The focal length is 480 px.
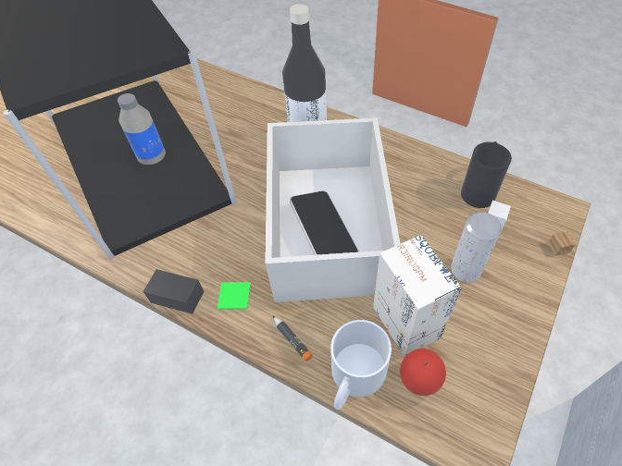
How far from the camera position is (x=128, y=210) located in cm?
90.8

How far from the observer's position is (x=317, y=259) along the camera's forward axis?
2.295 feet

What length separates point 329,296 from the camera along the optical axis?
0.79 m

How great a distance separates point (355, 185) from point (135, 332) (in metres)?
1.10

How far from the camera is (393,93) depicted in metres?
2.29

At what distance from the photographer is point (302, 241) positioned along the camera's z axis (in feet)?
2.83

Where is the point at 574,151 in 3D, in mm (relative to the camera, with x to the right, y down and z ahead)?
(1190, -371, 2079)

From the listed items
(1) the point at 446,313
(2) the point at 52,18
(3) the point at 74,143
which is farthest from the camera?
(3) the point at 74,143

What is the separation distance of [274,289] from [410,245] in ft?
0.77

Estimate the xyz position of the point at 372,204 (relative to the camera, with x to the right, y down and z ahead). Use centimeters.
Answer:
(11.7, -5.4, 90.3)

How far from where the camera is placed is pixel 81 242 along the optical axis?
88.9 centimetres

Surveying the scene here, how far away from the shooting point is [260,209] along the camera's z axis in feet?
3.00

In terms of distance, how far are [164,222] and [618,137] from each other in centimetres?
213.3

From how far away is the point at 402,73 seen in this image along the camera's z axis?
2174mm

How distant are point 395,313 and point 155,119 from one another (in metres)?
0.68

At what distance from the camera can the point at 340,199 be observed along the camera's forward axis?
0.92m

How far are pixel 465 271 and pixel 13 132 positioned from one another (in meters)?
0.97

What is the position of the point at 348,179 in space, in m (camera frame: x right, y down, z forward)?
(0.074, -0.105, 0.943)

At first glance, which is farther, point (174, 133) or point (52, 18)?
point (174, 133)

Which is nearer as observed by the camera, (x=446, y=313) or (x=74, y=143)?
(x=446, y=313)

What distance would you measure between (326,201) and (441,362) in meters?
0.36

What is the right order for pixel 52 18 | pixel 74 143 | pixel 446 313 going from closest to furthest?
pixel 446 313 → pixel 52 18 → pixel 74 143
